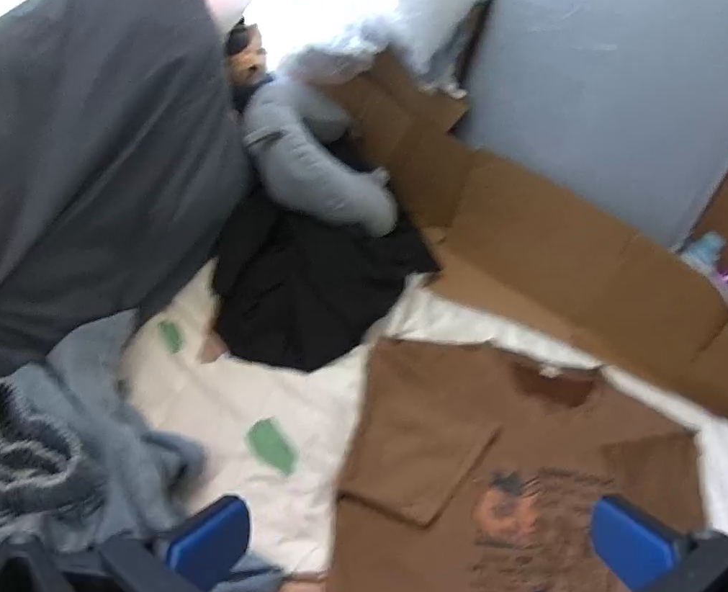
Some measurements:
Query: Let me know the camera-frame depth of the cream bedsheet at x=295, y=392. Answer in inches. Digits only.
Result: 24.5
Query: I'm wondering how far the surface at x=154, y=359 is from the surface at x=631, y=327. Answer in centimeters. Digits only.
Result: 72.2
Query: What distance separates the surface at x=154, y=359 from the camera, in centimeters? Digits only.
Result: 62.6
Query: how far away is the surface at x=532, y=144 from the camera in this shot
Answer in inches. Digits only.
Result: 30.7
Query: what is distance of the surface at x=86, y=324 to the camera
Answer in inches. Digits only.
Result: 21.6
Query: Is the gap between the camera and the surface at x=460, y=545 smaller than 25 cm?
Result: No
